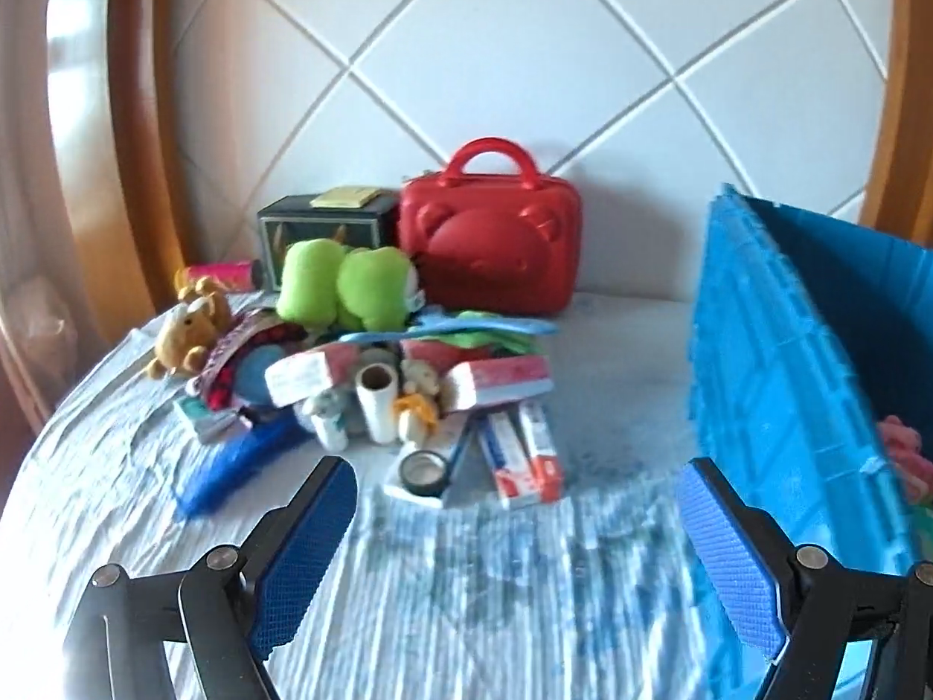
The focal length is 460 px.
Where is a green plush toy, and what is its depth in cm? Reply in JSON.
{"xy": [376, 281], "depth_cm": 61.4}
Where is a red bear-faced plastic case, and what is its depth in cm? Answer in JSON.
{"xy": [491, 241], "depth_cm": 70.3}
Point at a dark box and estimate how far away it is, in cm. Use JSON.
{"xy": [289, 221], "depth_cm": 75.8}
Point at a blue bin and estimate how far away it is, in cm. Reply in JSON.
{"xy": [826, 328], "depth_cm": 23.3}
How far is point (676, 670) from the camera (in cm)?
31.7
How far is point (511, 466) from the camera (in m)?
0.504
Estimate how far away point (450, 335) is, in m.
0.571
